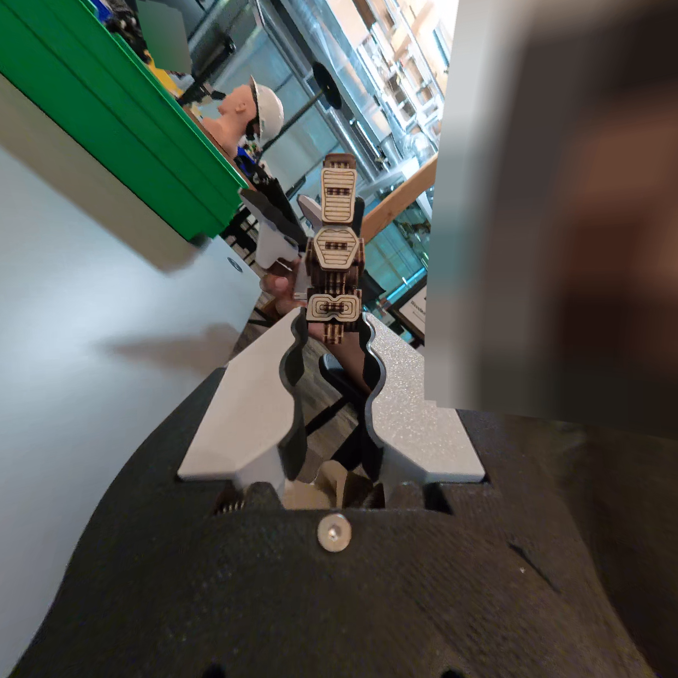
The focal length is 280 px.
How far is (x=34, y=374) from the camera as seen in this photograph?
11.8cm

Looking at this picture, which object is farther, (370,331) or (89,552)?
(370,331)

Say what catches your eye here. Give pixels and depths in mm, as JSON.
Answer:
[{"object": "partly built wooden model", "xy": [337, 249], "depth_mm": 124}]

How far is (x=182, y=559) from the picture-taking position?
0.154 ft

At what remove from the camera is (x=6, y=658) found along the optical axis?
0.229ft

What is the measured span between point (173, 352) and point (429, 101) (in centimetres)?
458.5

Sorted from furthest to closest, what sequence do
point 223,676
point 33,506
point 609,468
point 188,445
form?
1. point 609,468
2. point 33,506
3. point 188,445
4. point 223,676

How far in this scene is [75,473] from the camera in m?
0.11

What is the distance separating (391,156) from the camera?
4.85 metres

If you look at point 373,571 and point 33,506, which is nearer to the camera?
point 373,571

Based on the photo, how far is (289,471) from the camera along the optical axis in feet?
0.24

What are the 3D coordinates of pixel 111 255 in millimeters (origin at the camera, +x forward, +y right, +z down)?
(217, -174, -63)

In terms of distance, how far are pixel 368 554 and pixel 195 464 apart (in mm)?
42

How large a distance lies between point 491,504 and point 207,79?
143.2 cm

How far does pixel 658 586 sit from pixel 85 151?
60.9 cm

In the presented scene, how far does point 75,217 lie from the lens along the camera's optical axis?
0.21 m

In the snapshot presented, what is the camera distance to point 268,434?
72 millimetres

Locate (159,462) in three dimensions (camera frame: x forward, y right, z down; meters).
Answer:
(0.066, -0.041, 0.028)
